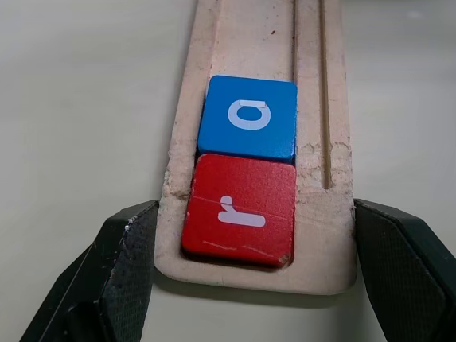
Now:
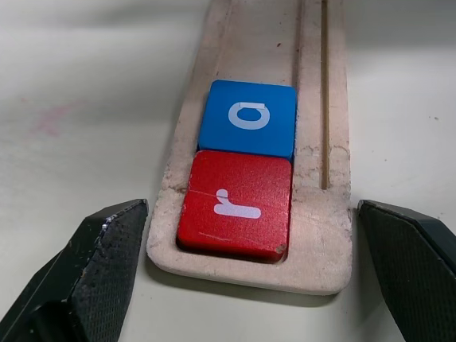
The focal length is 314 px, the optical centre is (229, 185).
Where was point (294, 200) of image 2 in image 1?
moved
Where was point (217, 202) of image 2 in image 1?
moved
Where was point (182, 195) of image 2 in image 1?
moved
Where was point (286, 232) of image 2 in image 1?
moved
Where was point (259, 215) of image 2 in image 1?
moved
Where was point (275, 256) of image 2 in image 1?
moved
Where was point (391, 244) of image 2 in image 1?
on the gripper
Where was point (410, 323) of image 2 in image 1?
on the gripper
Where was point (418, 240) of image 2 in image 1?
on the gripper
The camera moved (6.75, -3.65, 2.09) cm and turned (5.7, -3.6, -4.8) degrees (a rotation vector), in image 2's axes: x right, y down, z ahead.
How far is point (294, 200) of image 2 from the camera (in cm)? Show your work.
Same point in image 1: it moved, so can't triangulate
Estimated depth ≈ 10.3 cm
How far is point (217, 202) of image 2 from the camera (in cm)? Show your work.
Same point in image 1: it moved, so can't triangulate
Estimated depth ≈ 10.0 cm
